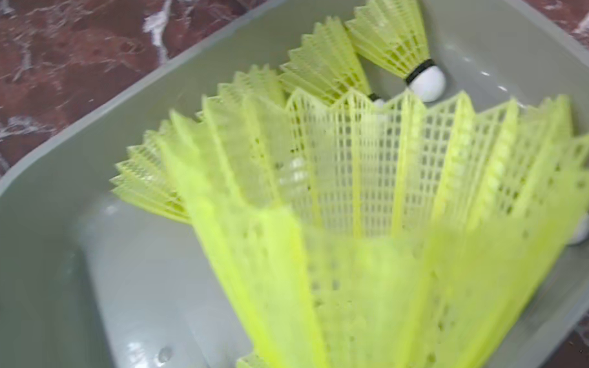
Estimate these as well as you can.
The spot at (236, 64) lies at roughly 32.0 cm from the camera.
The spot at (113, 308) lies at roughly 30.4 cm from the camera.
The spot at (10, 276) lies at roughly 28.3 cm from the camera.
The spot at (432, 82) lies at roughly 29.4 cm from the camera.
